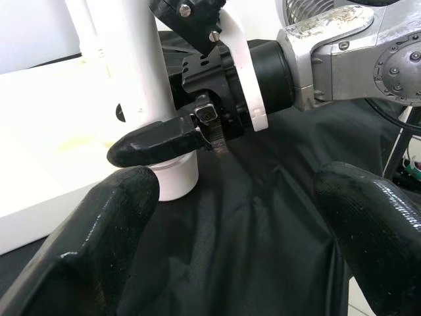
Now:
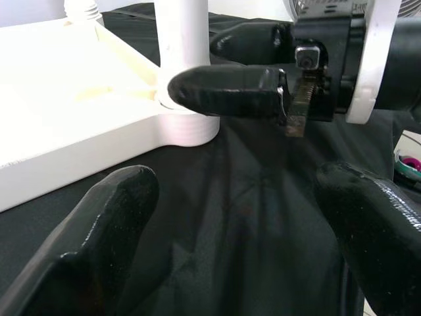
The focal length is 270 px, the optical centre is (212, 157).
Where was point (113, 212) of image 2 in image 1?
on the gripper
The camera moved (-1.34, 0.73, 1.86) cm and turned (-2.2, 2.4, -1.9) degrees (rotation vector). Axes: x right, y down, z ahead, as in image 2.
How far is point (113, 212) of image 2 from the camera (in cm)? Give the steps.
In image 1: it moves with the camera, so can't triangulate
Depth by eye ≈ 6.8 cm
